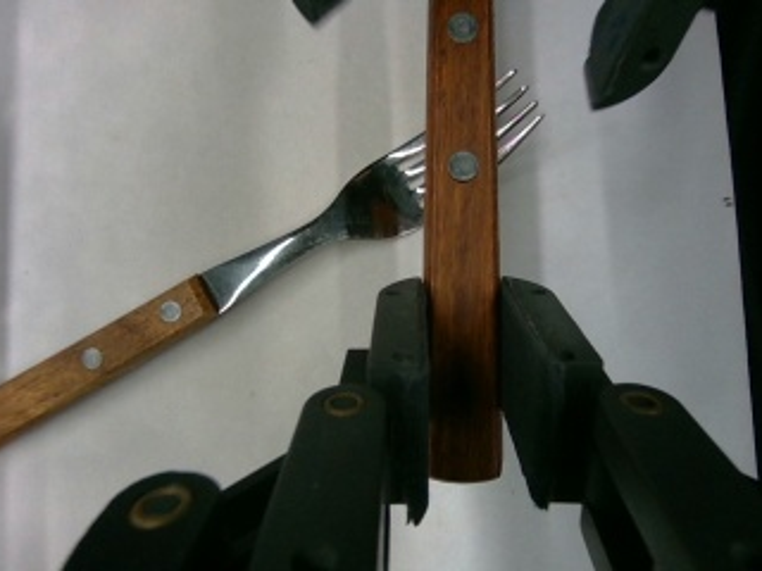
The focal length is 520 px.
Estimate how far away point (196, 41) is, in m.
0.164
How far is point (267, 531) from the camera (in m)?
0.047
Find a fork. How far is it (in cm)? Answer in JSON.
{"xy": [308, 231], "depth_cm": 14.9}
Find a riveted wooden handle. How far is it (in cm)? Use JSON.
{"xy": [463, 239], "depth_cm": 8.7}
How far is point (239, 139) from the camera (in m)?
0.160
